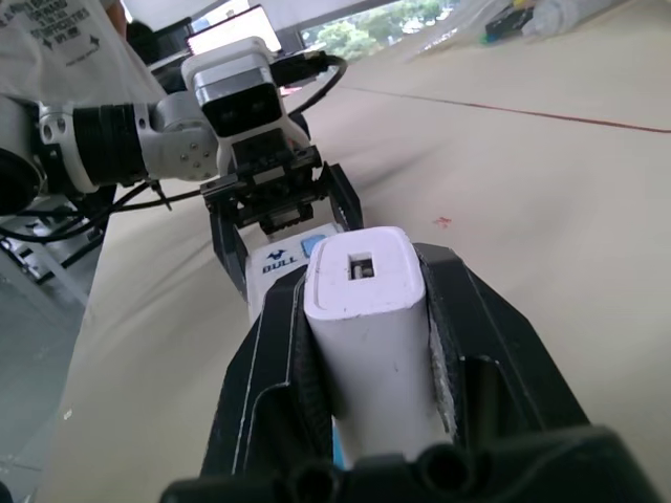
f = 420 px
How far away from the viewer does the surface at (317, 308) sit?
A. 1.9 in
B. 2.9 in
B.
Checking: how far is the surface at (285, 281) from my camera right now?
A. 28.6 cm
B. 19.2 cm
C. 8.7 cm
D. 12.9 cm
C.
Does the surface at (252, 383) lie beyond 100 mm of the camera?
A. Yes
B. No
B.
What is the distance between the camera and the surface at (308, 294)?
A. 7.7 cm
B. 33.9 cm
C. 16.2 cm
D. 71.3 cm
A.
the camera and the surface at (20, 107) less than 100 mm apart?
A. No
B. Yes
A.
